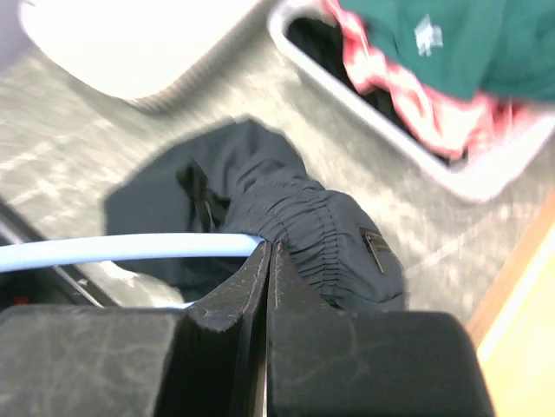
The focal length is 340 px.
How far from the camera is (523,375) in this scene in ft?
1.395

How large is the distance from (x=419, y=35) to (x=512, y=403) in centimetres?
48.0

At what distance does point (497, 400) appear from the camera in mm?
418

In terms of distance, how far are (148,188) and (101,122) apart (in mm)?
158

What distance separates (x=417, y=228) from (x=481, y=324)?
0.469ft

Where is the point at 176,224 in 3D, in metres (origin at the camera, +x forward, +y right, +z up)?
(0.430, -0.136, -0.022)

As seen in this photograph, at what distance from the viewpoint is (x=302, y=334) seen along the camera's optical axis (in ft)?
0.106

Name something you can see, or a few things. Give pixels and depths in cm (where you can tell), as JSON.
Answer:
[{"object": "thin light-blue hanger", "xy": [131, 248]}, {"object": "black shorts", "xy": [295, 209], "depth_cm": 17.5}]

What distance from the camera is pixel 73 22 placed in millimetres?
484

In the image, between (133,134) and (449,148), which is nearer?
(449,148)

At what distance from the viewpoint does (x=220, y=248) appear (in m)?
0.151

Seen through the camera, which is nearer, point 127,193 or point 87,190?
point 127,193

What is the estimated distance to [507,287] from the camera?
43.4cm

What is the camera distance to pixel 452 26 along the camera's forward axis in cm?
42.3

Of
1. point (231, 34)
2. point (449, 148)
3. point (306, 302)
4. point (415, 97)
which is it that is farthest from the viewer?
point (231, 34)

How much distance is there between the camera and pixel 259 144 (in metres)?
0.450

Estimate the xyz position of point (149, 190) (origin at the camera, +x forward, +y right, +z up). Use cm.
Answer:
(44.2, -17.5, 2.1)

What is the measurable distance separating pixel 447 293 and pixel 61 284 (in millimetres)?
518
